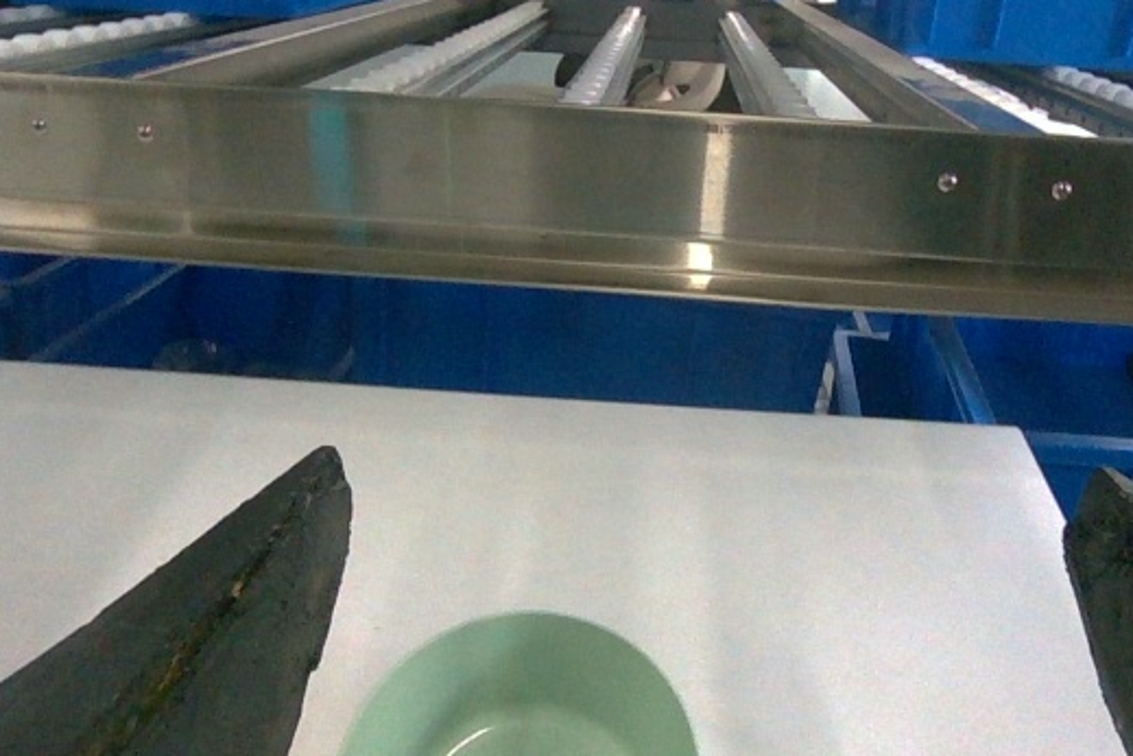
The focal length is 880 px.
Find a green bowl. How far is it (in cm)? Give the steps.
Position in the image: (518, 709)
Opposite edges: (370, 701), (680, 701)
Span in the image = 680 - 370 = 310 px
True span ≈ 11.3 cm
Depth = focal length × true span / span in the image = 880 × 11.3 / 310 = 32.1 cm
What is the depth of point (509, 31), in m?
1.061
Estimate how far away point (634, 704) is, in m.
0.337
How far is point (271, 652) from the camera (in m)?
0.084
